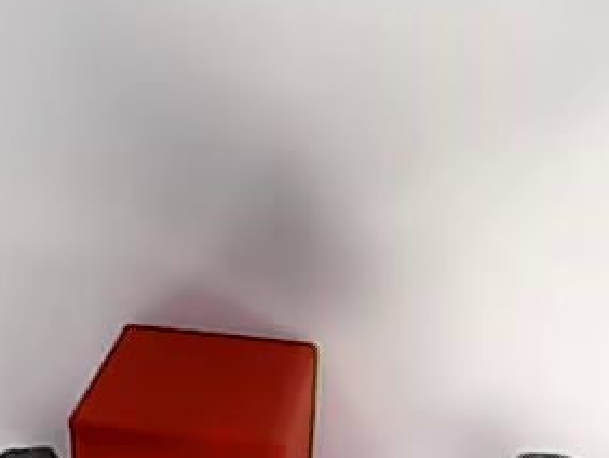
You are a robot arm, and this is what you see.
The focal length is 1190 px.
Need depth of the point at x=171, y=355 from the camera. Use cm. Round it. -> 13 centimetres
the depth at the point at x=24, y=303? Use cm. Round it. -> 14 centimetres
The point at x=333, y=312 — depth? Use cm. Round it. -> 13 centimetres
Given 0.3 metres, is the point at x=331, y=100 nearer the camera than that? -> Yes
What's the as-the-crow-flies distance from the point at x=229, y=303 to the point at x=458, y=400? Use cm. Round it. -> 3 centimetres
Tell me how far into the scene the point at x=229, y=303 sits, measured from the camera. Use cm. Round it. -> 14 centimetres
